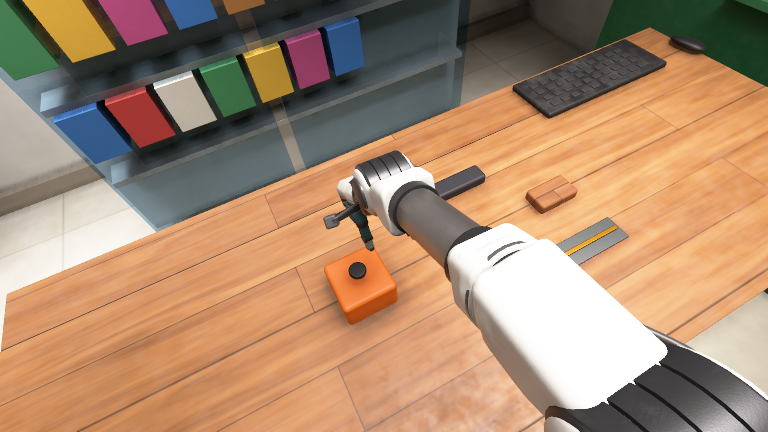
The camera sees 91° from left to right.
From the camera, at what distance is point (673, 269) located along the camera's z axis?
903mm

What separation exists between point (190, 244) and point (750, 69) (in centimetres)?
199.4

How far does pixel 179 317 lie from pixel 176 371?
130 millimetres

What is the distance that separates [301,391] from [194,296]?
377 millimetres

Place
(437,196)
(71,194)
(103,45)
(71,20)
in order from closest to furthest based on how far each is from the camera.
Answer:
(437,196) < (71,20) < (103,45) < (71,194)

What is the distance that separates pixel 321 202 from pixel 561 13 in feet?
8.95

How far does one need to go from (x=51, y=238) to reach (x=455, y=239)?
267.5cm

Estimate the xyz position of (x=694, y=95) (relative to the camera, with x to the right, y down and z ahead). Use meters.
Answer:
(1.016, -0.394, 1.249)

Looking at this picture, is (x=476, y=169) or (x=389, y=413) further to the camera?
(x=476, y=169)

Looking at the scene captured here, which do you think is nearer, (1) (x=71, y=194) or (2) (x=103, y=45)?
(2) (x=103, y=45)

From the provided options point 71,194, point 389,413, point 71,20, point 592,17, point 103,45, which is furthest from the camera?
point 592,17

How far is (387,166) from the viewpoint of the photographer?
0.48 meters

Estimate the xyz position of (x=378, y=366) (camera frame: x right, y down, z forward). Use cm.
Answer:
(-1.2, 32.5, 82.5)

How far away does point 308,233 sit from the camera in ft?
3.43

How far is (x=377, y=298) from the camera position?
0.83 metres

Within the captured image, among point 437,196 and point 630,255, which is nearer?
point 437,196

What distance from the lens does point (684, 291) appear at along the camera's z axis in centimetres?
87.0

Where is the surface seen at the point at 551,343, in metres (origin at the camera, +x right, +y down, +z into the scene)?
(0.101, 0.077, 0.231)

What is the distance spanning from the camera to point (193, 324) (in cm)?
91.5

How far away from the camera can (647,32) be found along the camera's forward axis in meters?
1.48

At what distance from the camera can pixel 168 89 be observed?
58.49 inches

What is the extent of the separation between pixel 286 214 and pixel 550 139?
0.83m

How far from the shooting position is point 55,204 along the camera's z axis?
231.7 cm
